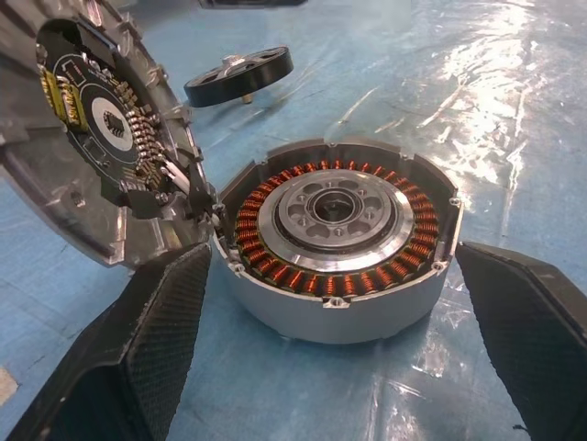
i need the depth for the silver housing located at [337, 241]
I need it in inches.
I'd estimate 4.7 inches.
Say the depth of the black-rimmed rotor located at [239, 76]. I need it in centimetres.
Its depth is about 23.0 centimetres.
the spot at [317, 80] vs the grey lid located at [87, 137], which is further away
The spot at [317, 80] is the more distant one.
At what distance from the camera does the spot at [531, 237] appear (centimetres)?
Approximately 14.9 centimetres.
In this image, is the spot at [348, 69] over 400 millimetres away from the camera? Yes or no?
No.
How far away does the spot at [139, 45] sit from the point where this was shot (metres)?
It's 0.118 metres away.
